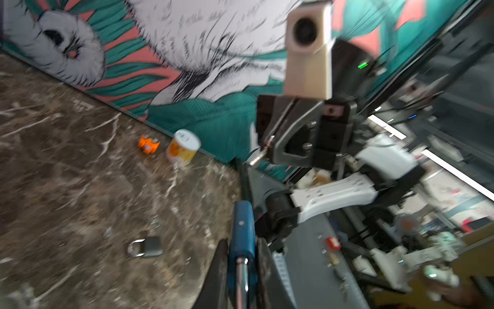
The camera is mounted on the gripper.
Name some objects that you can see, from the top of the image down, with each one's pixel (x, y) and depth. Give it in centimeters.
- white yellow container: [185, 144], 45.6 cm
- orange plastic toy: [148, 145], 43.2 cm
- red object: [333, 242], 70.1 cm
- black padlock: [149, 246], 30.2 cm

